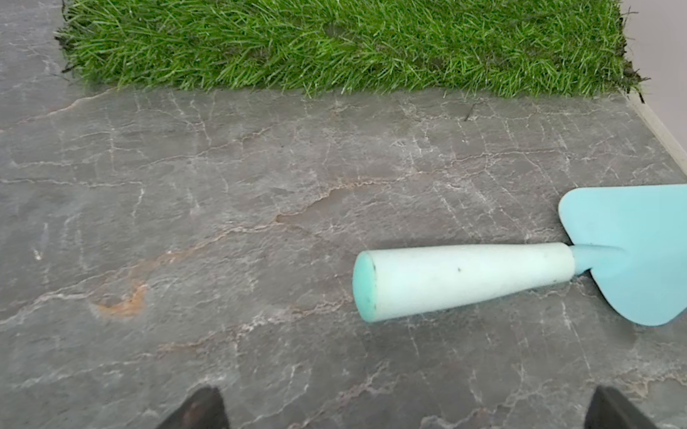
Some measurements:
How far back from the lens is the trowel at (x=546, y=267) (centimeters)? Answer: around 18.3cm
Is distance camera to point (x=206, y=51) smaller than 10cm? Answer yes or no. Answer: no
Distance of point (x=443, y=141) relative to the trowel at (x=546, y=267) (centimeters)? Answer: around 9.5cm
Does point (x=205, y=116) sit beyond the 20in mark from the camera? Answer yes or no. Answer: no
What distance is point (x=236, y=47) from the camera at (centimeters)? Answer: around 24.8cm
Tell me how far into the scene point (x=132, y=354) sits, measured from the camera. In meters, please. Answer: around 0.180m
